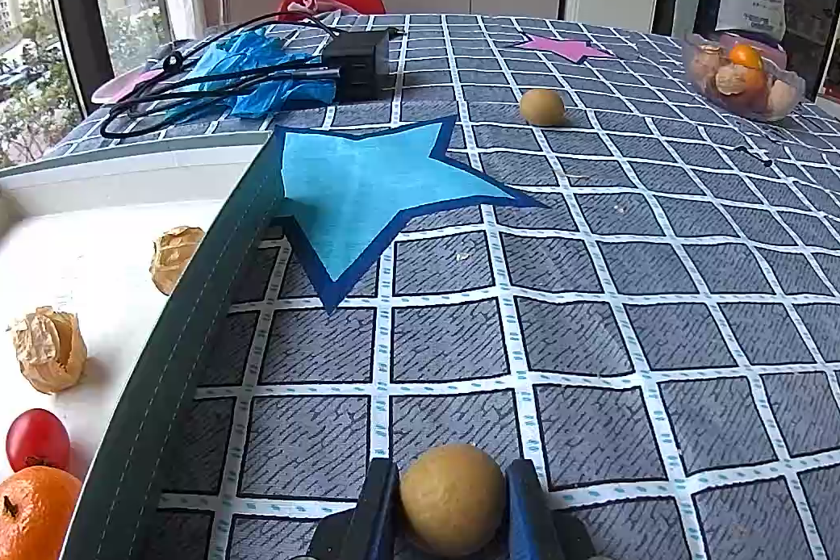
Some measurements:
> Taking the top-left corner as the origin, which would have the minimum y pixel coordinate, the tan round fruit at column 454, row 487 or the black power adapter?
The black power adapter
> A laser rangefinder at the camera fires one pulse that strikes both the tan round fruit at column 454, row 487 and the black power adapter. Does the reflection off the tan round fruit at column 454, row 487 come back later?
No
